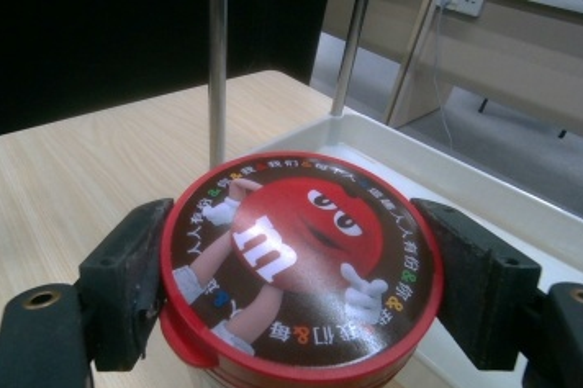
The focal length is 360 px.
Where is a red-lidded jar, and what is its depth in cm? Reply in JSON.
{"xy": [303, 264], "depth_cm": 8.0}
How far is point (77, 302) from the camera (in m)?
0.062
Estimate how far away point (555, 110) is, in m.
1.401
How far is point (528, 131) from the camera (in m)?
2.046
